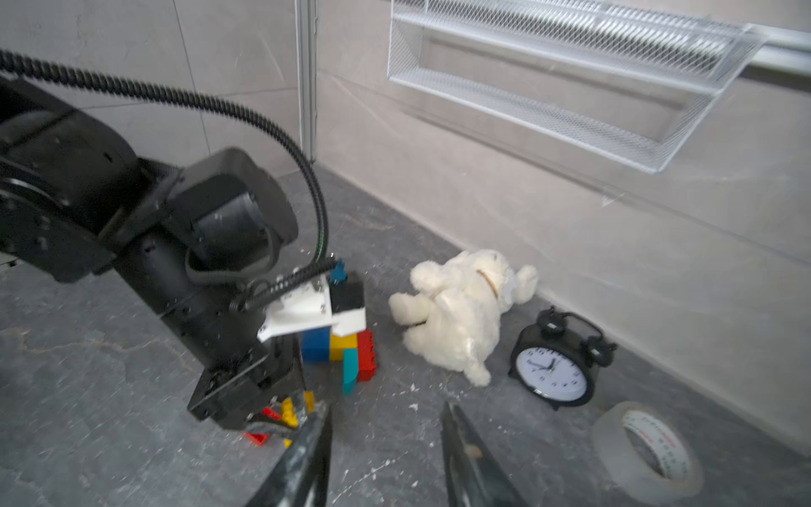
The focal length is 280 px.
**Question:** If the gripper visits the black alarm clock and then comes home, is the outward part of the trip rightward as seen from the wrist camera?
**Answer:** yes

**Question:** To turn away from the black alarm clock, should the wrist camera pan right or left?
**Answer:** left

